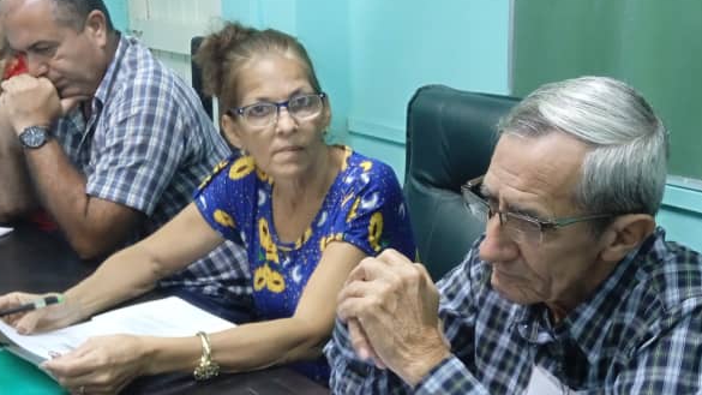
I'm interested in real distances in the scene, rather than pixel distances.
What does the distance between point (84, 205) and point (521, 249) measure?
1275 millimetres

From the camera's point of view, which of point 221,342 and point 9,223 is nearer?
point 221,342

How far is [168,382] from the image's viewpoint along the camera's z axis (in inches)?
51.6

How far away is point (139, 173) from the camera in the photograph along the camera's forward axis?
1983 millimetres

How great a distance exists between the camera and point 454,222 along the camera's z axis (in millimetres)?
1772

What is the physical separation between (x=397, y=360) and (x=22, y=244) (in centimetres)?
137

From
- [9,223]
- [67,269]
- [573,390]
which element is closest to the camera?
[573,390]

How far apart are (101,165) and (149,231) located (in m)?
0.22

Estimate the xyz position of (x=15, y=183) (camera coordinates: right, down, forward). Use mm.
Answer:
(-871, -35, 2256)

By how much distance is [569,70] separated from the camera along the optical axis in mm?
2203

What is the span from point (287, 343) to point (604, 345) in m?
0.59

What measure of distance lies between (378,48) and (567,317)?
6.74ft

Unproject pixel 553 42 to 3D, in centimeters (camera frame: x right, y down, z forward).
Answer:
(55, -42, 224)

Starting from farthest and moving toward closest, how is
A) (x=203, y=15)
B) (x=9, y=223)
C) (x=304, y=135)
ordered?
1. (x=203, y=15)
2. (x=9, y=223)
3. (x=304, y=135)

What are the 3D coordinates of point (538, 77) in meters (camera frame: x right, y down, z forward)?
(0.52, -0.34, 2.31)

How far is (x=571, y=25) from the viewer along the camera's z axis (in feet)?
7.15

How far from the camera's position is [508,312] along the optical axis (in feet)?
3.66

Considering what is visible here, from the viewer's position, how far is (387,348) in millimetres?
980

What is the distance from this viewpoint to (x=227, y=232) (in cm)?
181

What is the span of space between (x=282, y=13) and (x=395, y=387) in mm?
2175

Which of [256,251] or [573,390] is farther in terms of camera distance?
[256,251]

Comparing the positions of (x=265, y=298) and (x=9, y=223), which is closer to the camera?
(x=265, y=298)

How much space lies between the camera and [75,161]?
2226mm
